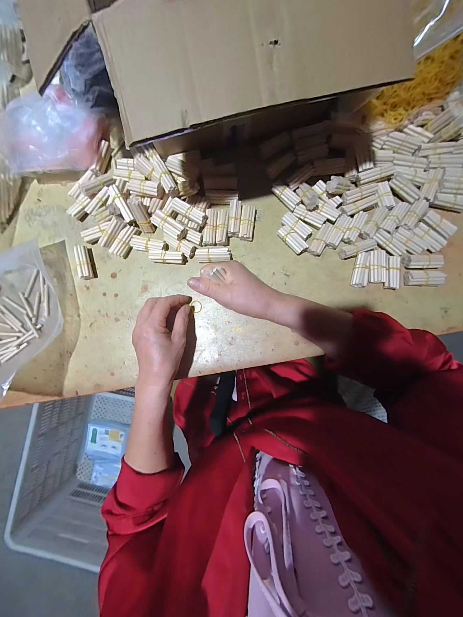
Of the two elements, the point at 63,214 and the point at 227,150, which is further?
the point at 63,214

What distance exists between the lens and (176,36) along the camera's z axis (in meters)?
0.20

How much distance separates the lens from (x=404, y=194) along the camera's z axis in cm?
34.2

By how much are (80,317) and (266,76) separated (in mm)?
417

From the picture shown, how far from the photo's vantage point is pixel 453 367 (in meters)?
0.27

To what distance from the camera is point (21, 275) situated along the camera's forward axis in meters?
0.39

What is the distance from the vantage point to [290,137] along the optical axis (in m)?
0.36

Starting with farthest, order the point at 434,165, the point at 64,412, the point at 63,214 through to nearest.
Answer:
the point at 64,412 > the point at 63,214 > the point at 434,165

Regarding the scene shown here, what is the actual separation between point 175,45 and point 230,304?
0.26 meters

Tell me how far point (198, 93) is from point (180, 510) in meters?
0.46

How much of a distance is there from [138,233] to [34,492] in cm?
120.8

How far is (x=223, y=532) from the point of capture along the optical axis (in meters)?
0.20

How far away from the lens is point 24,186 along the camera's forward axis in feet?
1.31

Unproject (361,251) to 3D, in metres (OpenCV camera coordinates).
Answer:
(0.204, -0.090, 0.337)

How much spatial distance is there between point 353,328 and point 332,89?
0.836ft

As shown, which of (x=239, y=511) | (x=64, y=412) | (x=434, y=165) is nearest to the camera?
(x=239, y=511)

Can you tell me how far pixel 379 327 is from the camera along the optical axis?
272mm

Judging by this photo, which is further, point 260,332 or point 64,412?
point 64,412

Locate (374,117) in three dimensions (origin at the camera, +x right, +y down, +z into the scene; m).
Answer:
(0.228, -0.306, 0.344)

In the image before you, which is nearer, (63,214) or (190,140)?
(190,140)

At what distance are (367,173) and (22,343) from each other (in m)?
0.63

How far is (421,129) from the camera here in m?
0.34

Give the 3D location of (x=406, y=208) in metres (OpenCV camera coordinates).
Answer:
(0.274, -0.157, 0.338)
